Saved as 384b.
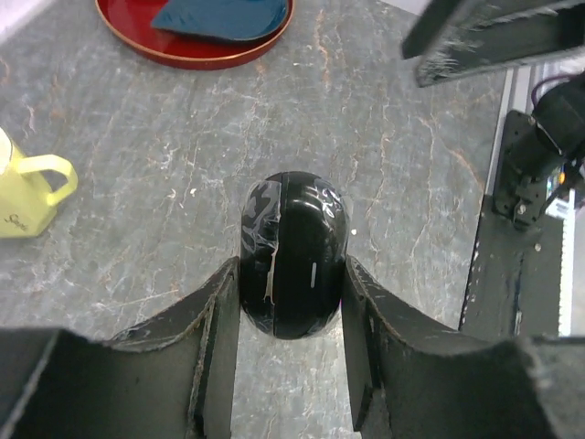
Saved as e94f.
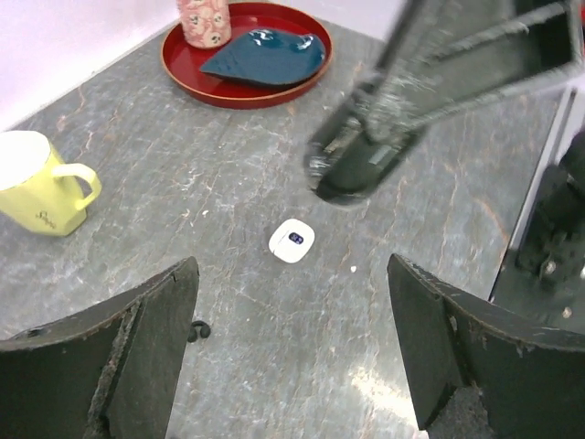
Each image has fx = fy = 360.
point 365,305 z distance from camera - 404 millimeters.
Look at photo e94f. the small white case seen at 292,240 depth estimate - 421 millimeters.
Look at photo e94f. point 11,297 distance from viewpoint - 400 millimeters.
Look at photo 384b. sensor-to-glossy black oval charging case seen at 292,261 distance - 124 millimeters.
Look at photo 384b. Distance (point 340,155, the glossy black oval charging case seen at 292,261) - 384 millimeters.
